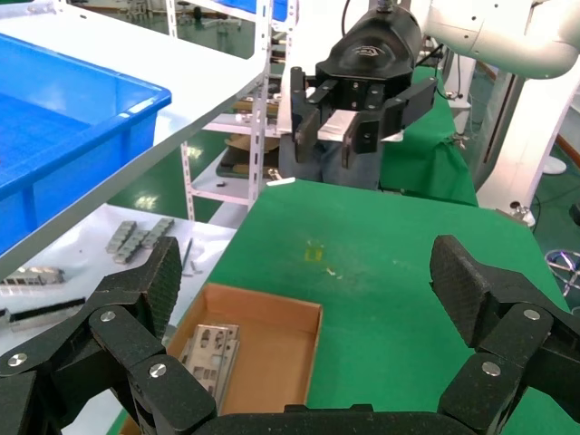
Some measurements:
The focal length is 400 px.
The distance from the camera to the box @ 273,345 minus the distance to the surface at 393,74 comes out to 242 mm.
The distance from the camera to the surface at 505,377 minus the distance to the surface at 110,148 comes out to -285 mm.
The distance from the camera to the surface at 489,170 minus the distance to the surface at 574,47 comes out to 1334 mm.
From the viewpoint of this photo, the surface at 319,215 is 850 mm away.
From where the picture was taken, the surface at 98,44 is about 716 mm away.
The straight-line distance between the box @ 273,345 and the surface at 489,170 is 1647 mm.
